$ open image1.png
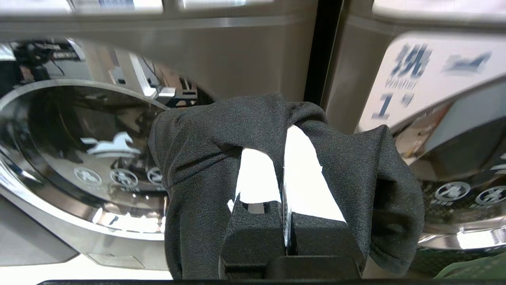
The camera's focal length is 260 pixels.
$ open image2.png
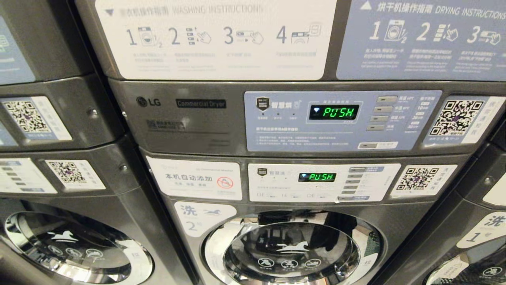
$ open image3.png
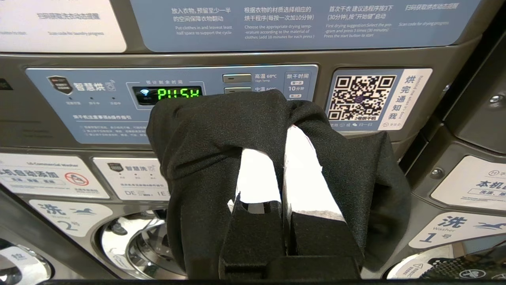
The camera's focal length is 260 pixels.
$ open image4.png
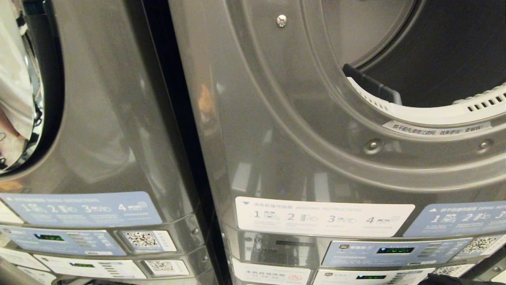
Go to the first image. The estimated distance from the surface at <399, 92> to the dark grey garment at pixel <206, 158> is 0.295 m.
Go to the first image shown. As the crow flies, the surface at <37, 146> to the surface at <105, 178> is 0.126 m.
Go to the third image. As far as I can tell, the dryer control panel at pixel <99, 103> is 0.272 m from the camera.
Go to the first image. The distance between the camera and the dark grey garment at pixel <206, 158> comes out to 0.136 m.
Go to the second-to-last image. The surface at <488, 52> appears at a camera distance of 0.288 m.
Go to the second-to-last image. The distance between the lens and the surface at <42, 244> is 0.628 m.
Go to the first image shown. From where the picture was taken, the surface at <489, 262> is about 0.662 m away.
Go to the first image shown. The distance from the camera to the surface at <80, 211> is 0.595 m.
